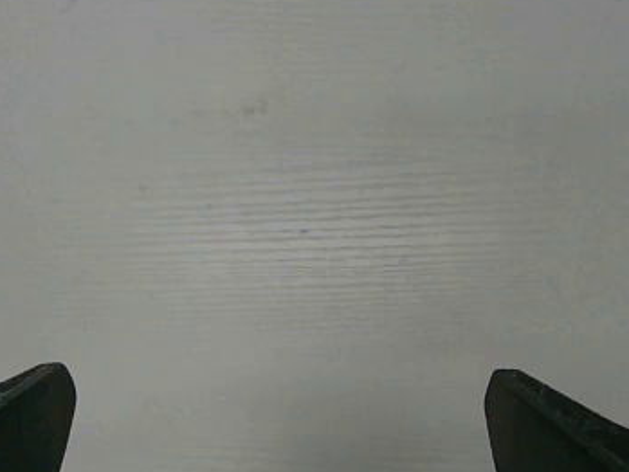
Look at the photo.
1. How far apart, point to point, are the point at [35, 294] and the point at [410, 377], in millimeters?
~174mm.
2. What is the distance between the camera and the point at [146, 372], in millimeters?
~313mm.
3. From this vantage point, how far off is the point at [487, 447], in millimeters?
~299mm.
